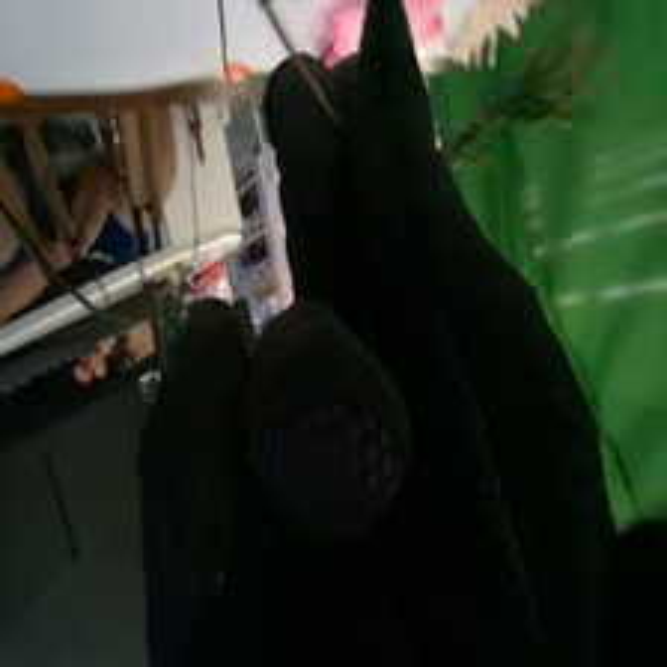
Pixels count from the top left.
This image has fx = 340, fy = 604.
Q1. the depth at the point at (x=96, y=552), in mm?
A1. 618 millimetres.

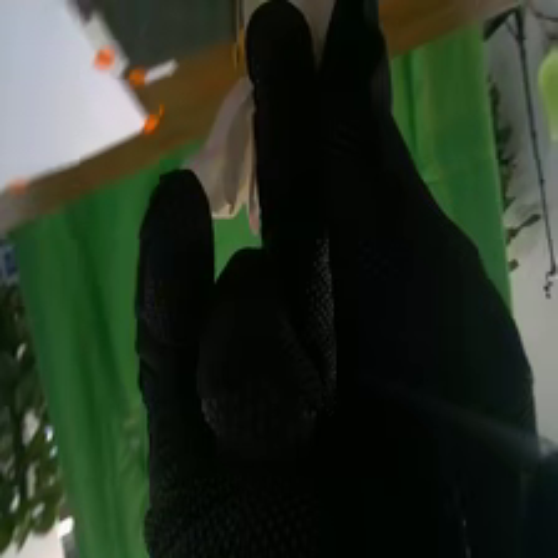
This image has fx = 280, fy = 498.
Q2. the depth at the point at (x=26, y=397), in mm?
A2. 2325 millimetres.

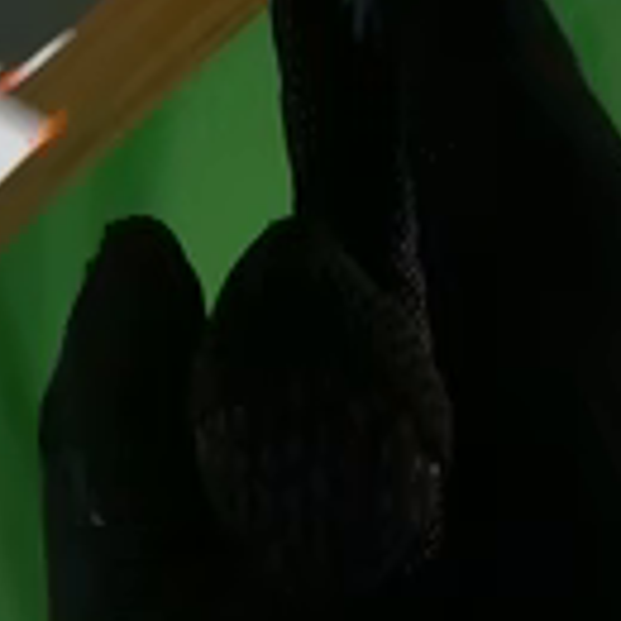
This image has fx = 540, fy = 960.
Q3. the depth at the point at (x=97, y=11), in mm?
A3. 303 millimetres.

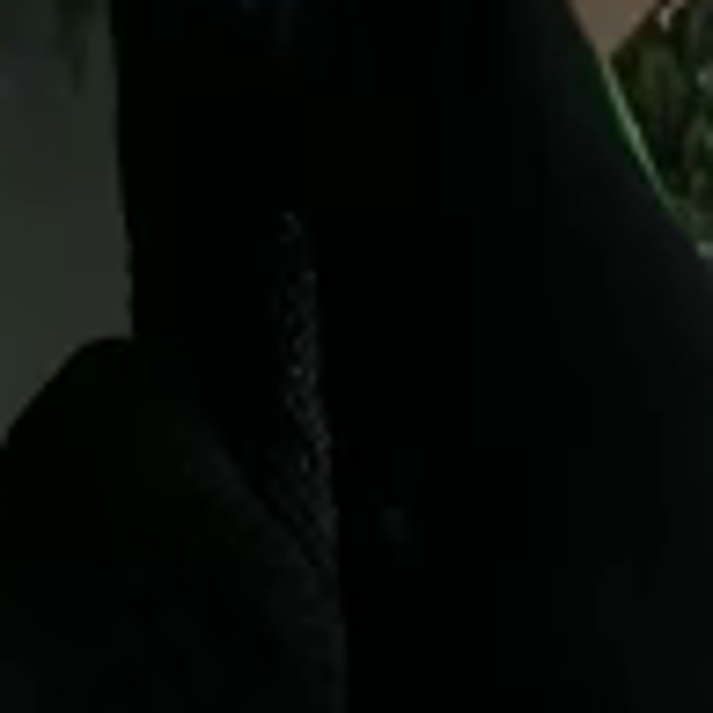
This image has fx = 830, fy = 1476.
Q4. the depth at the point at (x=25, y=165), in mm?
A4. 159 millimetres.

